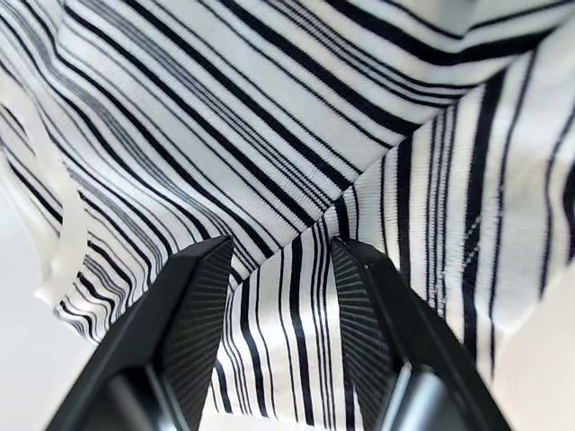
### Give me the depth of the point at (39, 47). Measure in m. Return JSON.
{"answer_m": 0.127}

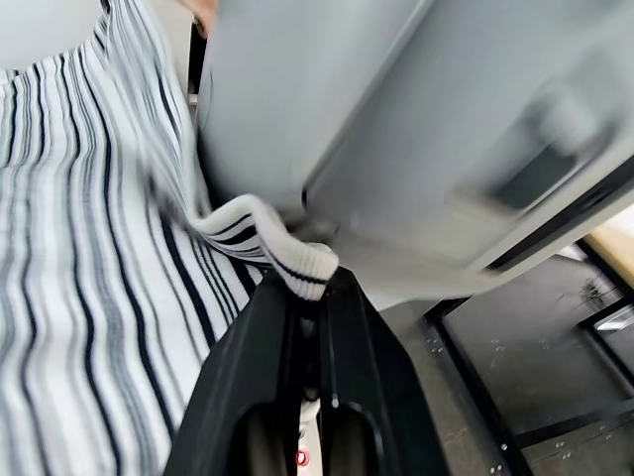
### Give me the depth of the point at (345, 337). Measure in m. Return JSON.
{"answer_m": 0.061}

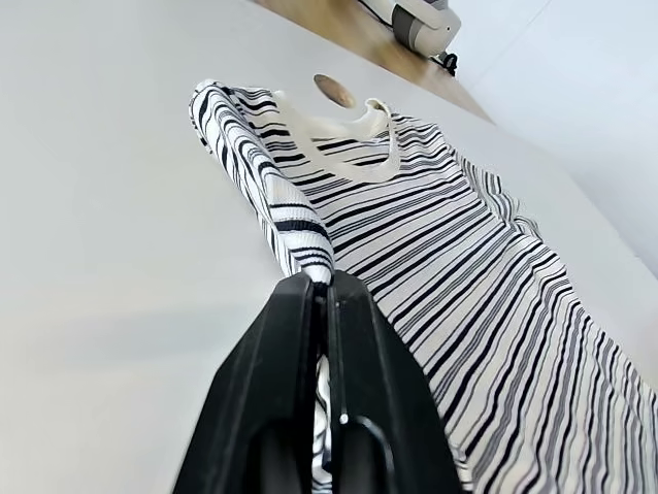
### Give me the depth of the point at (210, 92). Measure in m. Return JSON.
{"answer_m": 0.198}

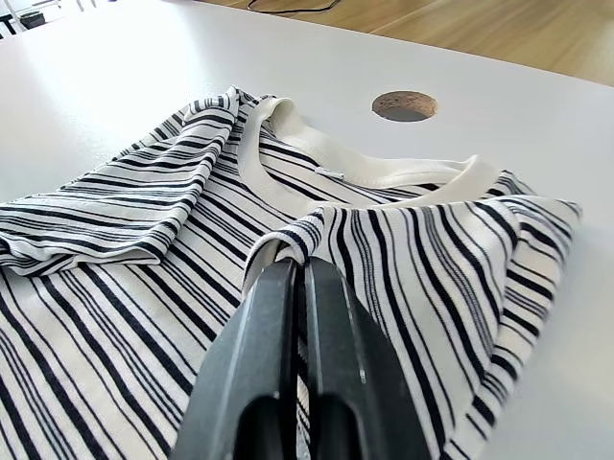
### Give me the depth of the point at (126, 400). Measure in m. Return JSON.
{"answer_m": 0.110}

